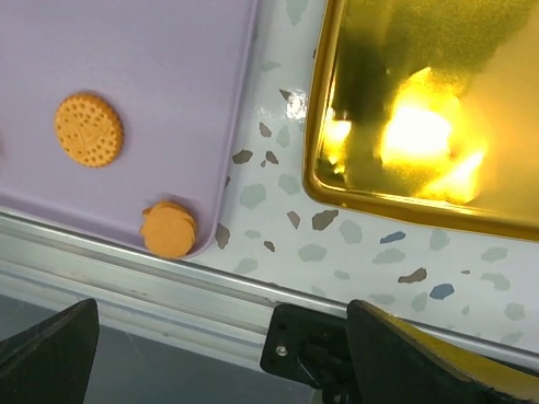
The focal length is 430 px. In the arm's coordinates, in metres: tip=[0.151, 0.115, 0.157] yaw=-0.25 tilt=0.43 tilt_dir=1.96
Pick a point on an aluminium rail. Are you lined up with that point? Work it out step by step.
Aluminium rail: at (31, 252)
Spot straight below the gripper: (286, 169)
Gap right in the image ≈ -0.214 m
Gap up in the image ≈ -0.094 m
Image right, in the arm's axes = (cos(yaw), sin(yaw)) = (cos(-0.25), sin(-0.25)) = (0.969, -0.247)
Image up, in the arm's axes = (-sin(yaw), cos(yaw)) = (0.247, 0.969)
Move = gap right × image right + gap up × image up = -0.214 × (0.969, -0.247) + (-0.094) × (0.247, 0.969) = (-0.231, -0.038) m
Target = tip + move = (0.151, 0.115) + (-0.231, -0.038) = (-0.080, 0.077) m
Distance to move = √((-0.231)² + (-0.038)²) = 0.234 m
Lined up (within 0.02 m)? 0.234 ≥ 0.02, so no
